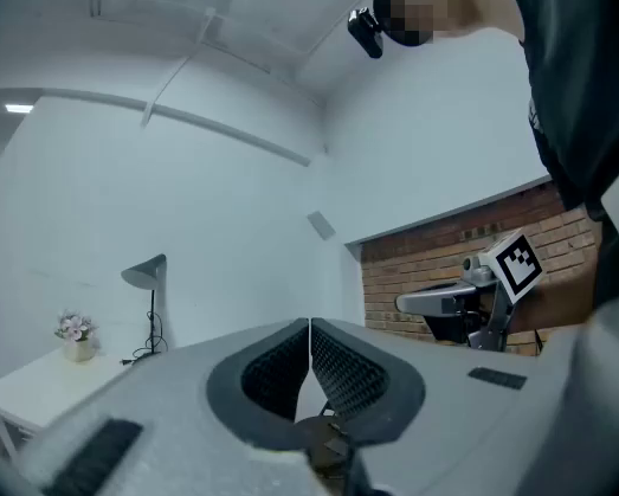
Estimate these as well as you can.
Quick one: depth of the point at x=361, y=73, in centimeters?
114.9
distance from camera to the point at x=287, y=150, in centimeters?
124.9
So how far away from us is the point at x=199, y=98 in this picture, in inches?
34.9
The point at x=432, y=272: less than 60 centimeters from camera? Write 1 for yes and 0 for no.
0
